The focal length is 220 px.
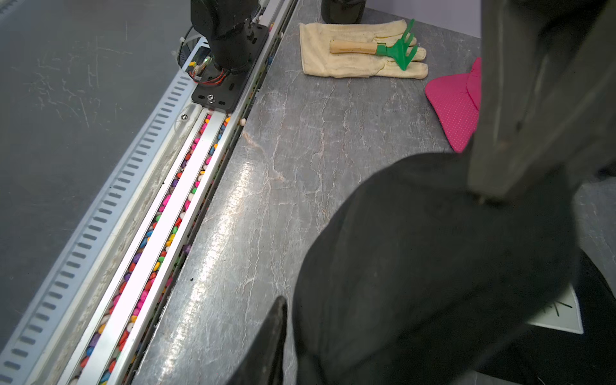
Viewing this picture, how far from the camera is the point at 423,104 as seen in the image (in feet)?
1.305

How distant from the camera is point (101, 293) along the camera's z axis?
26.0 centimetres

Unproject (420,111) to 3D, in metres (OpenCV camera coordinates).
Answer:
(0.201, -0.128, 0.391)

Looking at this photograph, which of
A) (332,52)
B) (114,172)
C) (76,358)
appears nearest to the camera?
(76,358)

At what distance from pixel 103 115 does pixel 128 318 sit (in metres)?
0.288

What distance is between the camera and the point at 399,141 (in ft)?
1.199

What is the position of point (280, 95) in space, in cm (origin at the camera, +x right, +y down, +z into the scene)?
(-5.1, -15.1, 38.1)

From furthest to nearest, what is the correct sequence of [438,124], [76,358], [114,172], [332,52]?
[332,52]
[438,124]
[114,172]
[76,358]

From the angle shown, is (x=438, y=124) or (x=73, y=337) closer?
(x=73, y=337)

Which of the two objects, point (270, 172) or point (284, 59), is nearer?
point (270, 172)

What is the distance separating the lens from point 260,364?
0.060m

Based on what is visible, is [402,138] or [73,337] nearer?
[73,337]

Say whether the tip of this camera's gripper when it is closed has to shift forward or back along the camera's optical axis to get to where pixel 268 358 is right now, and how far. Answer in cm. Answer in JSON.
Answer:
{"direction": "back", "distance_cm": 3.2}

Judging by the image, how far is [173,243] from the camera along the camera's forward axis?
287 mm

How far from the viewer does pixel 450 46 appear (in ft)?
1.501

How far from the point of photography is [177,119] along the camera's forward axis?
1.139ft

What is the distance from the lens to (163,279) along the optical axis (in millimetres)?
274

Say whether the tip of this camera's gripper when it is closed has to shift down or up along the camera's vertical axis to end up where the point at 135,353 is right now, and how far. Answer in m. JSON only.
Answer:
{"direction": "down", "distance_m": 0.125}

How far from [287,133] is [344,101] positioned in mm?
119

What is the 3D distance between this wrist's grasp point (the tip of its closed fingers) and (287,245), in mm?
202

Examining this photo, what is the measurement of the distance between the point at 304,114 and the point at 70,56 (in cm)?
41.8

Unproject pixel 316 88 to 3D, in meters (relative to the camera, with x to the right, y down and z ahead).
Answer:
(0.013, -0.169, 0.393)

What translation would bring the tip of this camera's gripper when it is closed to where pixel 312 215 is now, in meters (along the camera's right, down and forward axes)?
(0.004, -0.013, 0.215)

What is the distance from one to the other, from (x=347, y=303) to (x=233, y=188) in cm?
28.3

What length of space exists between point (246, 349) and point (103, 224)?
0.243 meters

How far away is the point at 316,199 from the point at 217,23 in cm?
25.8

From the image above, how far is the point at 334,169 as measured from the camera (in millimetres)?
339
